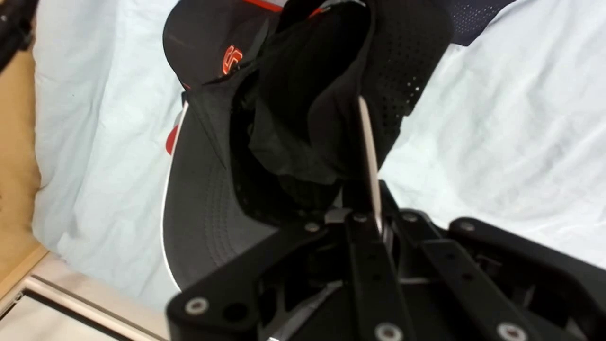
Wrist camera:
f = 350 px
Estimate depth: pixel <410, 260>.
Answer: 4.5 inches.
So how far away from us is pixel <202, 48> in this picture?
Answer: 15.8 inches.
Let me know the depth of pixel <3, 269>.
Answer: 34.8 inches.
